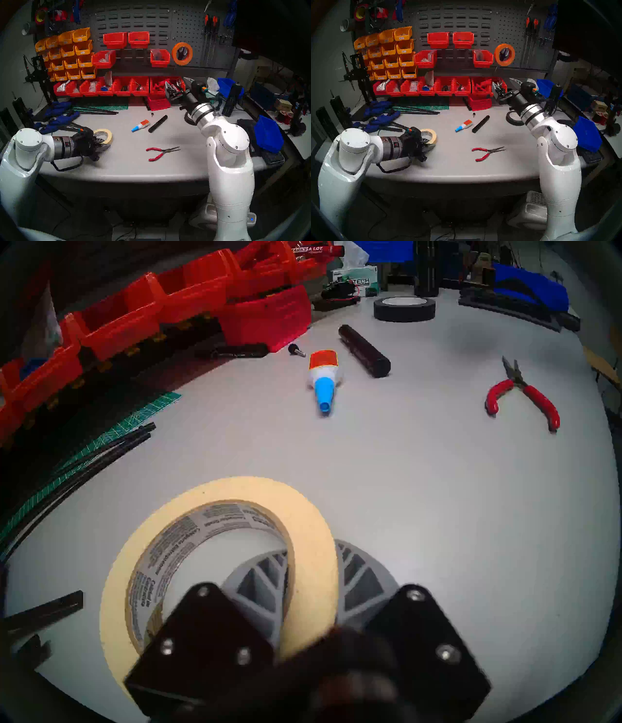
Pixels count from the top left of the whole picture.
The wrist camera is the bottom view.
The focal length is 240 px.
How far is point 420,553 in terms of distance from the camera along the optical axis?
0.369 feet

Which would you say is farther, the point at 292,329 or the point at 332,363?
the point at 292,329

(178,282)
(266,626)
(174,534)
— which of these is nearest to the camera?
(266,626)

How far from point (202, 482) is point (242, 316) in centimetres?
28.0

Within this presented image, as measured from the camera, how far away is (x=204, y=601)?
69 mm

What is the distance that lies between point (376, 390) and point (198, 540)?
197 mm

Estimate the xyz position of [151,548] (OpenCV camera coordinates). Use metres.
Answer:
(-0.083, 0.034, 0.113)

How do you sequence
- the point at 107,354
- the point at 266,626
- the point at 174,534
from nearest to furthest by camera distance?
the point at 266,626
the point at 174,534
the point at 107,354

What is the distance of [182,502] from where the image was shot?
0.129m

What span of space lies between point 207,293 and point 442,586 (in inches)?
15.11

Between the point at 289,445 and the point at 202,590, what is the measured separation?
13.1cm

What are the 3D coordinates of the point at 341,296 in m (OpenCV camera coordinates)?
(0.071, -0.431, 0.494)

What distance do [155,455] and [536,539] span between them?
0.956 feet

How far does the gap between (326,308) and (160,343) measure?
0.376 m

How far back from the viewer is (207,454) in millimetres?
196

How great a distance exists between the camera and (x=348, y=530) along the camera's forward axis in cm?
12.7

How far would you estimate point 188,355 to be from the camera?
44.1 centimetres

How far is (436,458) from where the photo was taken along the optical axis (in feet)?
0.496

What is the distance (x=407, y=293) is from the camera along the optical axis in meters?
0.551

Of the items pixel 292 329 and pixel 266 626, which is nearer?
pixel 266 626

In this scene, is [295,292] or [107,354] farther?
[295,292]

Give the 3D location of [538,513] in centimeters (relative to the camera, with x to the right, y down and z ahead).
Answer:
(12.8, 1.7, 11.2)

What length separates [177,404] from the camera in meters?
0.279
